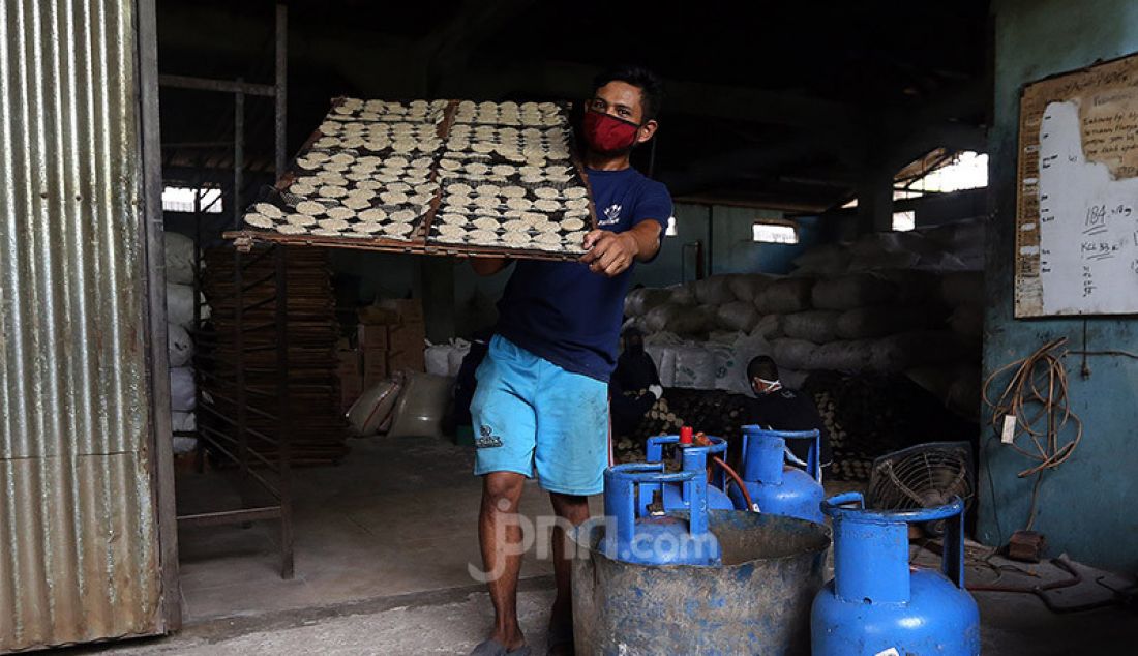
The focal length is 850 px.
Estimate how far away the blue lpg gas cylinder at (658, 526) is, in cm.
235.9
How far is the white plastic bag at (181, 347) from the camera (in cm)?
587.1
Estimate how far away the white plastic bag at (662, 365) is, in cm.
739.8
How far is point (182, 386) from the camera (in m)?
5.86
